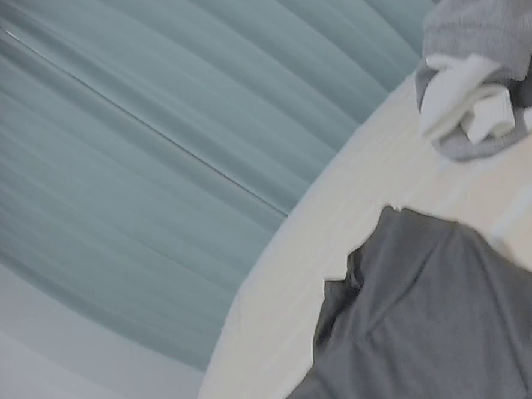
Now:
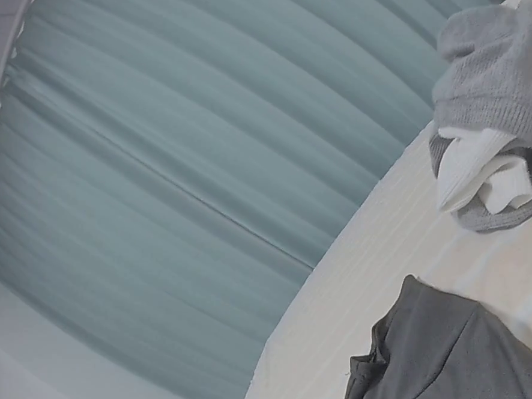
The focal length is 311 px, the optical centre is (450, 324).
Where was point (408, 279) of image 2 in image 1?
[386, 209]
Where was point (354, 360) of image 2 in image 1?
[328, 283]
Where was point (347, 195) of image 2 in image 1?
[329, 142]
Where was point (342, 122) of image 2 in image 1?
[326, 66]
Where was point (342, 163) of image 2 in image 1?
[324, 108]
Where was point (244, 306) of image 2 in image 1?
[217, 255]
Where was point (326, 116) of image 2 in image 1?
[311, 59]
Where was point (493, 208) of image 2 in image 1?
[474, 137]
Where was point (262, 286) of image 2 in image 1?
[235, 234]
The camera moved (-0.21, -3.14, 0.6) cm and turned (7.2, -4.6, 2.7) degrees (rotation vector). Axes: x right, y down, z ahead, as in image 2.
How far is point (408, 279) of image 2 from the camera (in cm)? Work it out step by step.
In image 1: (386, 209)
Lens distortion: too large to triangulate
Depth ≈ 32.7 cm
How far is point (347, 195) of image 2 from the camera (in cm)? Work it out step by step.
In image 1: (329, 142)
Lens distortion: too large to triangulate
Depth ≈ 139.6 cm
